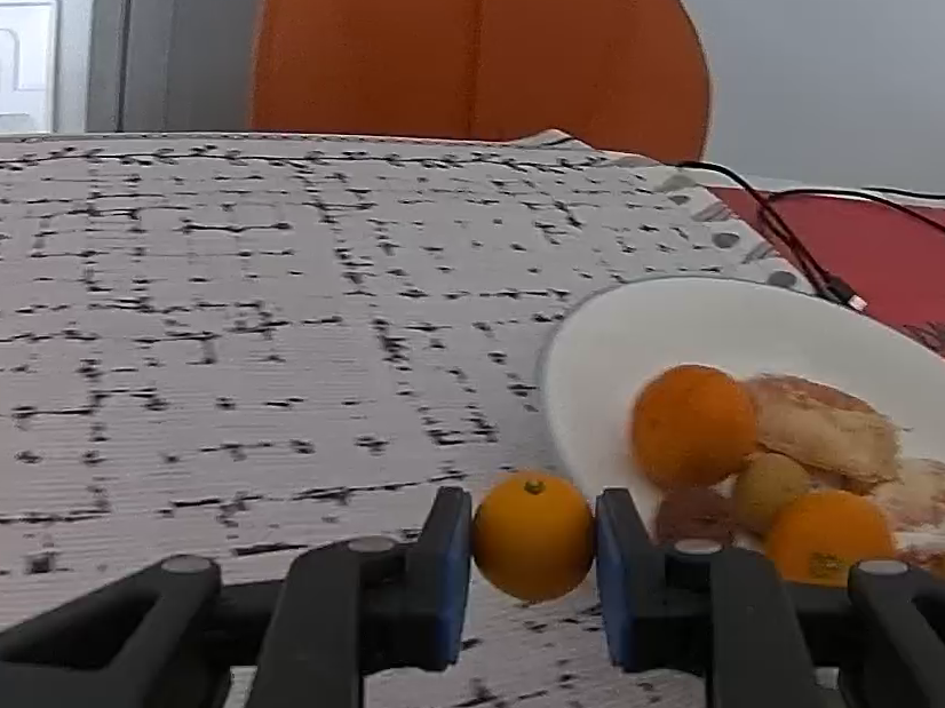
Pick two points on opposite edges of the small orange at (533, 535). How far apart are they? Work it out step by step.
True span ≈ 2.2 cm
Opposite edges: (533, 472), (533, 604)
Apparent span = 604 - 472 = 132 px
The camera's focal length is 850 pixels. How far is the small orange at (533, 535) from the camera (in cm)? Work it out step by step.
Depth = focal length * true span / apparent span = 850 * 2.2 / 132 = 14.2 cm
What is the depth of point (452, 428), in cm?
28.3
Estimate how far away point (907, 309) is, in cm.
48.6
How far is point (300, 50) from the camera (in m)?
0.614
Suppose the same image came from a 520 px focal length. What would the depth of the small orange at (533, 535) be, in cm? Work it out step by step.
Depth = focal length * true span / apparent span = 520 * 2.2 / 132 = 8.7 cm
